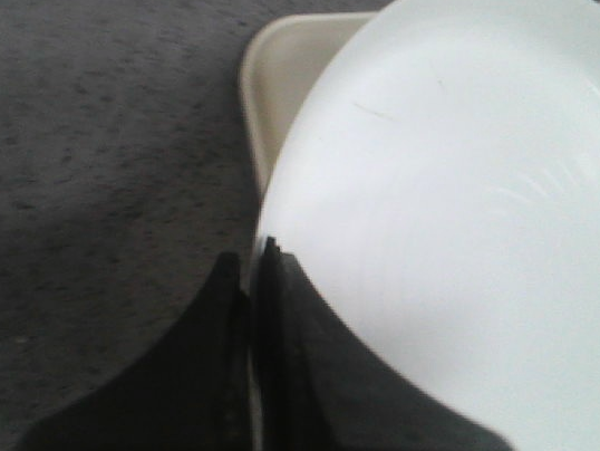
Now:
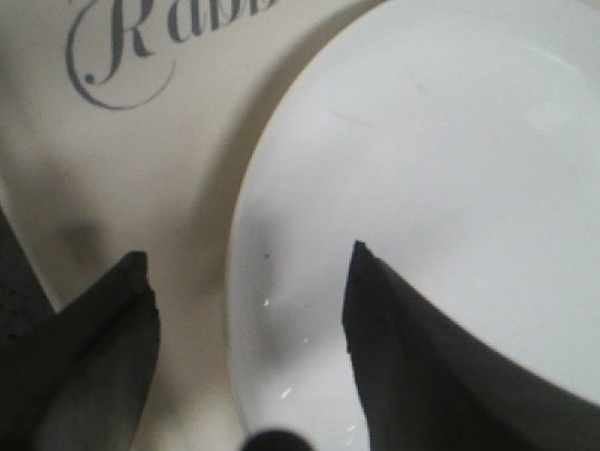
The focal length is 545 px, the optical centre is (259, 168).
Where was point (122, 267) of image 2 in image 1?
on the gripper
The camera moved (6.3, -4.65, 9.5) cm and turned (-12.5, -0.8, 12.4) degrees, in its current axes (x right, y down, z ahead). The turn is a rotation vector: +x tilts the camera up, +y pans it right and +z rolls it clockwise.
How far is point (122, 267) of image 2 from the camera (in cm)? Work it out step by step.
Match in image 1: it moves with the camera, so can't triangulate
Depth ≈ 10.6 cm
